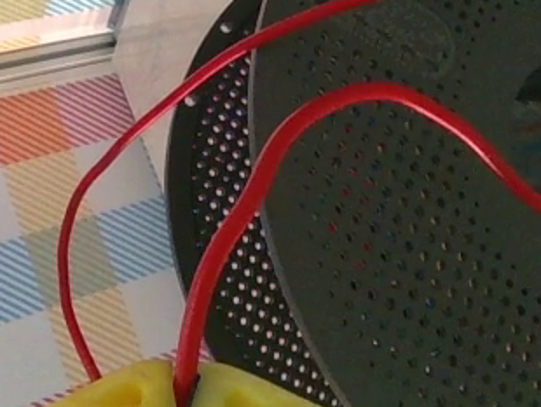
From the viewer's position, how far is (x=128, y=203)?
816 millimetres

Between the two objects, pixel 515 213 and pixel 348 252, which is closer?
pixel 348 252

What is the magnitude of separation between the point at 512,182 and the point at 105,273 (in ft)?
2.15

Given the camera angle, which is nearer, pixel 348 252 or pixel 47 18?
pixel 348 252

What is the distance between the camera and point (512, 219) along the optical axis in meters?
0.18

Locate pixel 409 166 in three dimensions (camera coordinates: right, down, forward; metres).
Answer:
(0.033, -0.009, 0.171)

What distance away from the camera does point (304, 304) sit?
0.499 feet

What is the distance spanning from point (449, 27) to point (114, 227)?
2.161 feet

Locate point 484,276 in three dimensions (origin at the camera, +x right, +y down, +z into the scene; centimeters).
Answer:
(4.9, 1.7, 17.2)

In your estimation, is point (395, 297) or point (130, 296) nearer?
point (395, 297)

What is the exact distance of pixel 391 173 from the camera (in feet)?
0.55

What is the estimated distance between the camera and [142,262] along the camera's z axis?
80.0 cm

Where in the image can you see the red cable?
[449,123]

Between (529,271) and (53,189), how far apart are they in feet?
2.25

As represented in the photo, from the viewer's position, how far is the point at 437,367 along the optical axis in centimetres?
16.2

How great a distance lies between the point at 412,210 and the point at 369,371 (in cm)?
3.9

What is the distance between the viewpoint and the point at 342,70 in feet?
0.56

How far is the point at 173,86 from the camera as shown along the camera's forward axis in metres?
0.68
